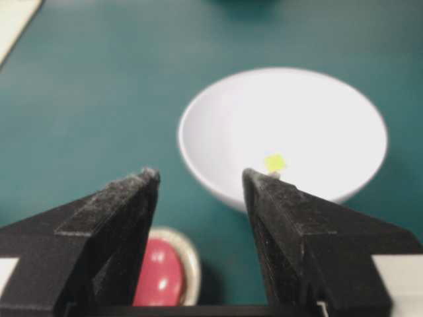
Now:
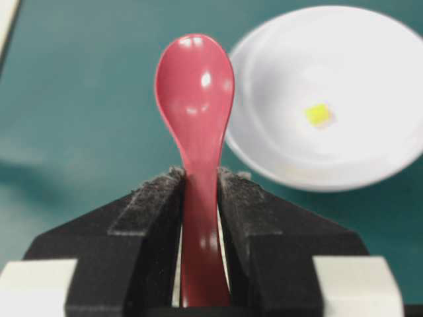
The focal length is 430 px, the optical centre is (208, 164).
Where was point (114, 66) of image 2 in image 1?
[86, 120]
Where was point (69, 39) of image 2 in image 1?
[46, 97]
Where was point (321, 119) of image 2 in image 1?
[278, 165]
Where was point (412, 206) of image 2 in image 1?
hidden
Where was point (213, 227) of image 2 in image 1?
moved
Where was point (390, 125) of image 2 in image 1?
[341, 168]
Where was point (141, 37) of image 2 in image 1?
[115, 99]
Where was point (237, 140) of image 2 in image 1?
[197, 166]
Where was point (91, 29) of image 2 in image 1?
[69, 91]
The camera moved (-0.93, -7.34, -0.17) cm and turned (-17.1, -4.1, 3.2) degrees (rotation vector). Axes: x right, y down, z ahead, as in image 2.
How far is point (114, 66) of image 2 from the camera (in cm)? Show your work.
In image 1: (86, 120)
Lens distortion: small
Without the rotation = (86, 120) rotated by (17.1, 4.1, -3.2) degrees = (105, -9)
Disparity in y = -9 - 66 = -75 px
Pixels from centre = -9 - 164 = -173 px
Depth = (focal length * move down - pixels from centre * move ahead) / disparity = (430 * (-7.34) - (-173) * (-0.17)) / (-75) = (-3156.2 - 29.41) / (-75) = -3185.61 / (-75) = 42.5 cm
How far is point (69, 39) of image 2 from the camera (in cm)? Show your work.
In image 1: (46, 97)
Lens distortion: small
Without the rotation = (46, 97) rotated by (17.1, 4.1, -3.2) degrees = (60, -32)
Disparity in y = -32 - 39 = -71 px
Pixels from centre = -32 - 164 = -196 px
Depth = (focal length * move down - pixels from centre * move ahead) / disparity = (430 * (-7.34) - (-196) * (-0.17)) / (-71) = (-3156.2 - 33.32) / (-71) = -3189.52 / (-71) = 44.9 cm
